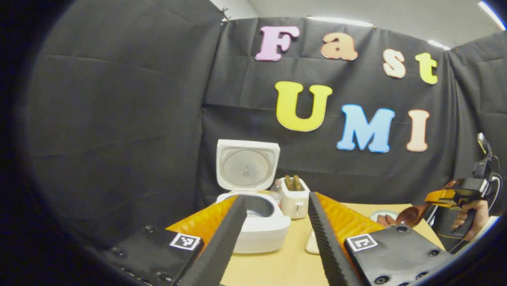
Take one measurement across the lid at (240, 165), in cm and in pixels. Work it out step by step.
Real size ≈ 26.1 cm
Edges: (216, 163), (276, 168)
Size in pixels = √((276 - 216)² + (168 - 163)²) = 60 px
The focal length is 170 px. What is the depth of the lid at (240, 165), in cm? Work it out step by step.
Depth = focal length · real size / size in pixels = 170 · 26.1 / 60 = 74.0 cm
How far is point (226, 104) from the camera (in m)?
1.178
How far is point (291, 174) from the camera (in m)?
1.069
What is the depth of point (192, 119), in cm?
109.9
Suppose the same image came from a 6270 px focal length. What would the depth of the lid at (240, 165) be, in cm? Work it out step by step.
Depth = focal length · real size / size in pixels = 6270 · 26.1 / 60 = 2727.4 cm
